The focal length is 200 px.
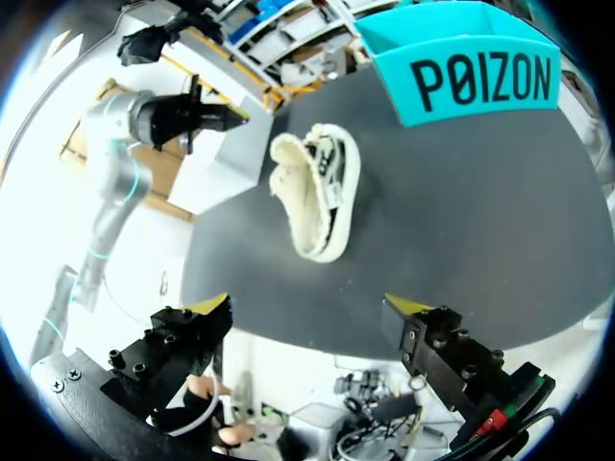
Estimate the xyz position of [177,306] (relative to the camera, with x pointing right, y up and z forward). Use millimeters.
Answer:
(-755, -458, 946)

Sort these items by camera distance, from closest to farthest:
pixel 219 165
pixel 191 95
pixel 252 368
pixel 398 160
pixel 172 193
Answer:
1. pixel 191 95
2. pixel 398 160
3. pixel 219 165
4. pixel 172 193
5. pixel 252 368

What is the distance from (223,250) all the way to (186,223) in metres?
1.168

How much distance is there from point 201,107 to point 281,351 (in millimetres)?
1295

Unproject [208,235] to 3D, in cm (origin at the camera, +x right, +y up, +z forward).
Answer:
(-32.7, -2.5, 61.6)

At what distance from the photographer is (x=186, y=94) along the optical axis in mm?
219

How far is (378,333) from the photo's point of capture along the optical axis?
236mm

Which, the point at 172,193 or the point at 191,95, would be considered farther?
the point at 172,193

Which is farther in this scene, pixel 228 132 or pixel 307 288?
pixel 228 132

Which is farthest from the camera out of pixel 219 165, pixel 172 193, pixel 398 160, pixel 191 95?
pixel 172 193

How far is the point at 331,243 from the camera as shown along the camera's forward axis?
0.966 feet

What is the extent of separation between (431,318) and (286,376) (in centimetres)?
131.5

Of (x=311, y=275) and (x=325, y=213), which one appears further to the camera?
(x=311, y=275)

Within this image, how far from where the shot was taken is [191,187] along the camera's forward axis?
538mm

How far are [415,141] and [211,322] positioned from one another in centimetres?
36.4

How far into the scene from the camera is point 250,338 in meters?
1.290

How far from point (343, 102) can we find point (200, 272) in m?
0.646

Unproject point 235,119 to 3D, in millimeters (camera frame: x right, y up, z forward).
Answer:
(-103, 156, 251)

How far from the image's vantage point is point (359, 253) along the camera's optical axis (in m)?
0.294

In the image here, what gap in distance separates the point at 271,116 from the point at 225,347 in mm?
1722

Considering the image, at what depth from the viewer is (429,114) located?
0.265 meters

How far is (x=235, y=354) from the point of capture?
1.326 m

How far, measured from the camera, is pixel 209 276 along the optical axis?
1.762ft
